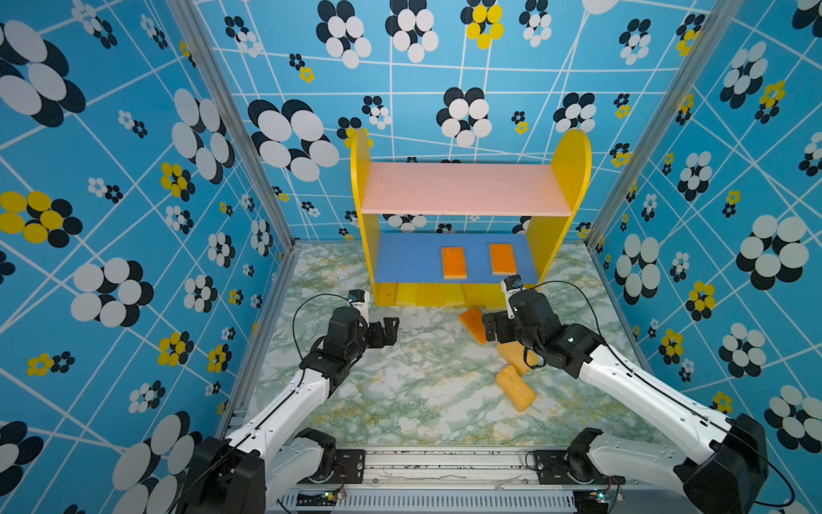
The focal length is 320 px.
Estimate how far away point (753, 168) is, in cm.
65.9
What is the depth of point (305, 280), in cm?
112.0
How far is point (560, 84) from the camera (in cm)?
83.9
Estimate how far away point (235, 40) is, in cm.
75.9
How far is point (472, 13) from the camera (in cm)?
72.9
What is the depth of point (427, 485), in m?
0.737
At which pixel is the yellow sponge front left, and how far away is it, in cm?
(407, 294), 105.4 cm
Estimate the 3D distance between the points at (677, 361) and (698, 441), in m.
0.556
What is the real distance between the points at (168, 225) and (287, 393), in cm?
47.7
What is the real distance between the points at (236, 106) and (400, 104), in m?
0.457
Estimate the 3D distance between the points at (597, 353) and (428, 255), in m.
0.570
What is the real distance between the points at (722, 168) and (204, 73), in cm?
125.6
